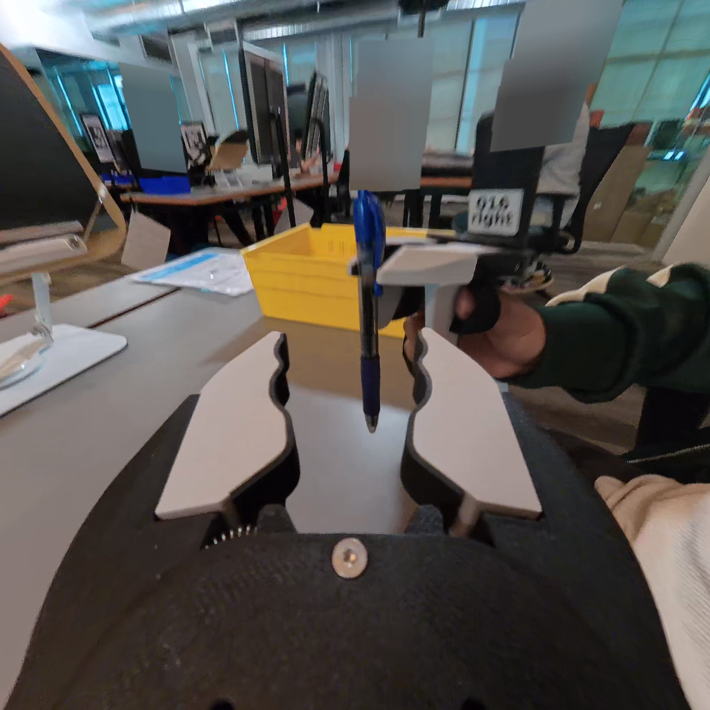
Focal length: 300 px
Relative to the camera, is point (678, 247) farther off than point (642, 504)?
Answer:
yes
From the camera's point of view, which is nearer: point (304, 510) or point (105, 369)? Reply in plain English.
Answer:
Should be point (304, 510).
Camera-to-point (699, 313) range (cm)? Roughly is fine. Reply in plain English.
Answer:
It's roughly 24 cm from the lens.
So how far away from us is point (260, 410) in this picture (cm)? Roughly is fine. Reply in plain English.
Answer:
Maybe 8 cm.
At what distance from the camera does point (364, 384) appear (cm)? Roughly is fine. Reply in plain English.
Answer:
Depth: 17 cm.
